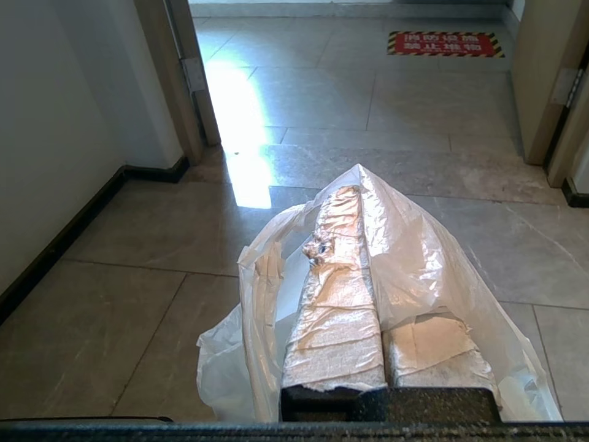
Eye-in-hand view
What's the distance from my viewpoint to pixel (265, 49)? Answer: About 2247 mm
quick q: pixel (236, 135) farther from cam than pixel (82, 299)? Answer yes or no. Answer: Yes
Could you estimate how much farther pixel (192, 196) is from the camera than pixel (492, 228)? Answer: About 236 mm
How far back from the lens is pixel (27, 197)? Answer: About 1007 mm
